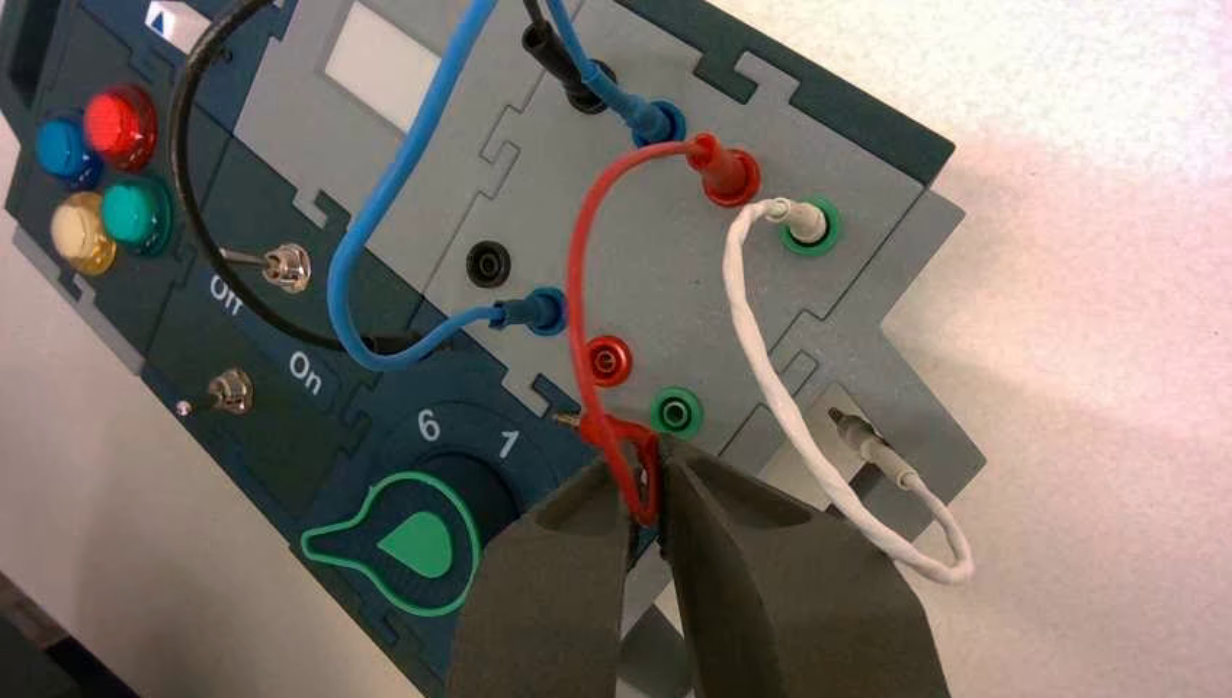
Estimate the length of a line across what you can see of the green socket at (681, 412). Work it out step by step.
Real size ≈ 1.4 cm
Edges: (651, 405), (702, 417)
Size in the image = √((702 - 651)² + (417 - 405)²) = 52 px
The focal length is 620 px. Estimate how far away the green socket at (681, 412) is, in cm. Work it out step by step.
Distance = focal length × real size / size in the image = 620 × 1.4 / 52 = 16.7 cm
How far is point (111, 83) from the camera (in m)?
0.238
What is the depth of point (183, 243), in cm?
23.1
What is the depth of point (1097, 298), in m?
0.197
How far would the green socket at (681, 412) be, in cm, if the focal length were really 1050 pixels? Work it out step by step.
Distance = focal length × real size / size in the image = 1050 × 1.4 / 52 = 28.3 cm
